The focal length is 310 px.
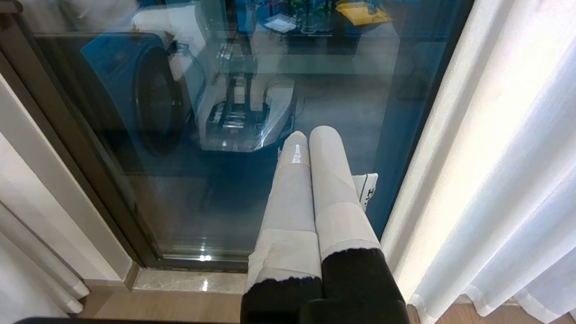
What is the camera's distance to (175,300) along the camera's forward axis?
1176 mm

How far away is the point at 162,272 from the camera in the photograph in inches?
49.70

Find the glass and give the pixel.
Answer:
(167, 179)

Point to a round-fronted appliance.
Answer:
(138, 89)

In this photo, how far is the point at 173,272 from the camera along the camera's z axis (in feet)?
4.123

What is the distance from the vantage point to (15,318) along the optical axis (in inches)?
36.68

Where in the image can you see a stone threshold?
[186, 280]
